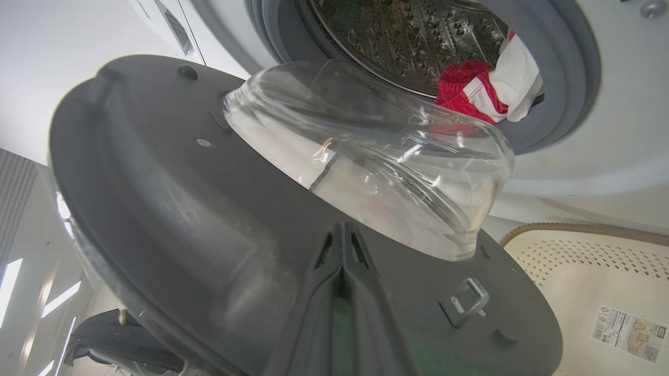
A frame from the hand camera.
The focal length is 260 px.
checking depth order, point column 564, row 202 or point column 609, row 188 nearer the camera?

point column 609, row 188

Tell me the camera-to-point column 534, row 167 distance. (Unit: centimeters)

33

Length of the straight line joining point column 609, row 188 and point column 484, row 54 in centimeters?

27

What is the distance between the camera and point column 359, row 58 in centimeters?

38

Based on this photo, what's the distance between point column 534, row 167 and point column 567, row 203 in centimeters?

8

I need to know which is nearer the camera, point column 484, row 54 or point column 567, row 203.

point column 567, row 203

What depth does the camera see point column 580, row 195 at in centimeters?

31

